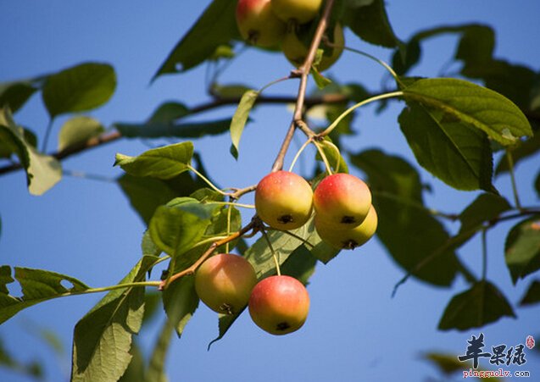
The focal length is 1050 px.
How far is the cluster of crabapples at pixel 288,213 from me, looking through this camera?
a) 21.9 cm
b) 38.6 cm
=> b
Camera-to-brown branch at pixel 208,253 range?
a) 13.9 cm
b) 40.9 cm
c) 19.9 cm
d) 28.6 cm
=> b
How far is it from the cluster of crabapples at pixel 288,213 over to the brown branch at pixel 208,253?
a) 2.1 cm
b) 17.2 cm
c) 8.5 cm
d) 4.2 cm
=> d
Give the depth of the spot at pixel 219,26 relative to the camera.
a) 30.5 cm
b) 59.2 cm
=> b
what is distance of the red-blushed apple at pixel 225,283 to the camera
a) 20.7 cm
b) 143.3 cm
c) 39.5 cm
d) 75.2 cm
=> c
Need the farther of the spot at pixel 286,191 and the spot at pixel 515,133 from the camera.
a) the spot at pixel 286,191
b) the spot at pixel 515,133
=> b
What's the 3D distance the spot at pixel 286,191 to the red-blushed apple at pixel 225,283?
a) 2.2 cm
b) 4.3 cm
=> b
